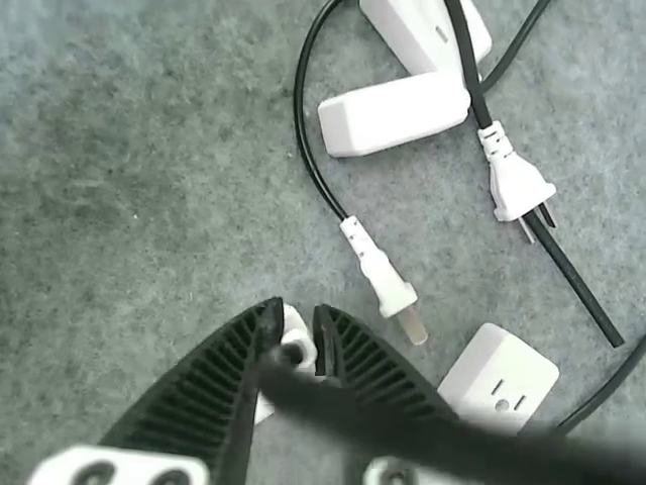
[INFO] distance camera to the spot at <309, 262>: 178 mm
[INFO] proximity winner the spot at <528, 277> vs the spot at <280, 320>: The spot at <280, 320>
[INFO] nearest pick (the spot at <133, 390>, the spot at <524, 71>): The spot at <133, 390>
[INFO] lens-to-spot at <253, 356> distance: 109 mm
